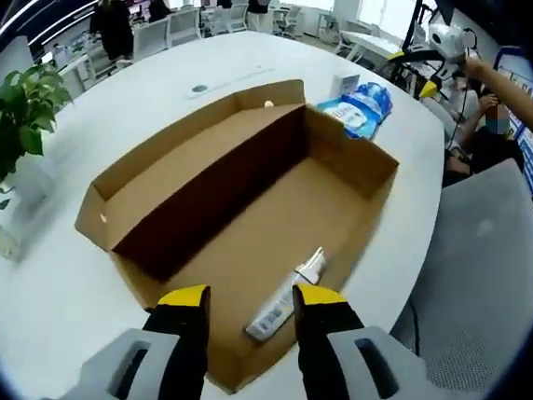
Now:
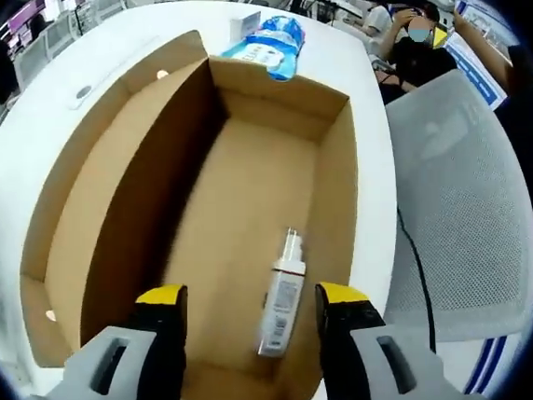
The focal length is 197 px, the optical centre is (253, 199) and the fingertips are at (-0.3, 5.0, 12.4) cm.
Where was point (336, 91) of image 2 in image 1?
[390, 157]
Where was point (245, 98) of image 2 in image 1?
[324, 144]
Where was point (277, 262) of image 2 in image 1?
[299, 266]
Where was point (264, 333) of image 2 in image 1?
[260, 316]
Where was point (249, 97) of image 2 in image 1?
[327, 144]
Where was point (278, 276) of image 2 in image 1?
[295, 277]
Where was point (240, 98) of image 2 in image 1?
[321, 143]
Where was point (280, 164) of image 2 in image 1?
[332, 205]
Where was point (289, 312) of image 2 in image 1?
[287, 306]
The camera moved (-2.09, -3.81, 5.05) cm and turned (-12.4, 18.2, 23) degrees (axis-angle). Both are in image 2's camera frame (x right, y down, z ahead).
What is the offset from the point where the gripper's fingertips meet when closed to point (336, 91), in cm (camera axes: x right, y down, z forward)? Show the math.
Same point in image 1: (390, 157)
Lens distortion: too large to triangulate
Estimated depth ≈ 16.1 cm
Right of the camera ≈ 8.3 cm
Down from the camera ≈ -10.6 cm
From the fingertips = (right, down, depth) - fingertips = (8.3, -10.6, 16.1) - (-0.3, 5.0, 12.4) = (8.6, -15.6, 3.7) cm
Between the fingers? no
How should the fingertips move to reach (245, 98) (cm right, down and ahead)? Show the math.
Same point in image 1: (324, 144)
Lens distortion: too large to triangulate
Estimated depth ≈ 19.9 cm
Right of the camera ≈ -0.8 cm
Down from the camera ≈ -11.2 cm
From the fingertips = (right, down, depth) - fingertips = (-0.8, -11.2, 19.9) - (-0.3, 5.0, 12.4) = (-0.5, -16.2, 7.5) cm
Between the fingers? no
